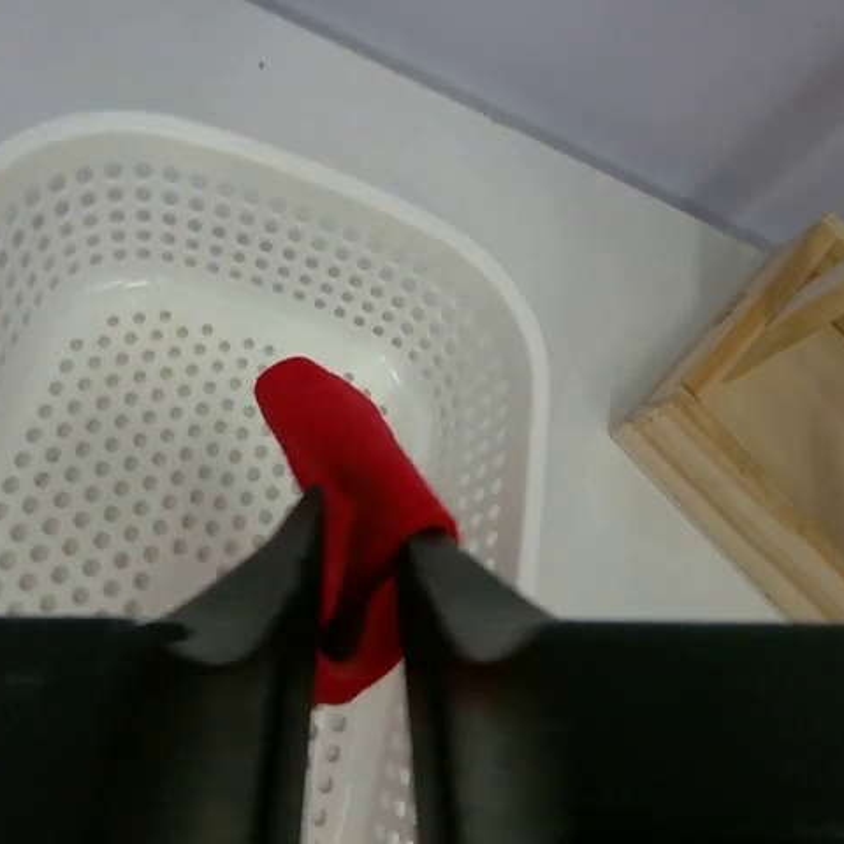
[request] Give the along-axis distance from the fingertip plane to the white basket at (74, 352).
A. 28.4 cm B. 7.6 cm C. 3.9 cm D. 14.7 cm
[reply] D
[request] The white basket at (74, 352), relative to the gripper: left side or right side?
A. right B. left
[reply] B
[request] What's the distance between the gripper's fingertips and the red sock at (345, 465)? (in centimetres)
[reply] 1.5 cm.
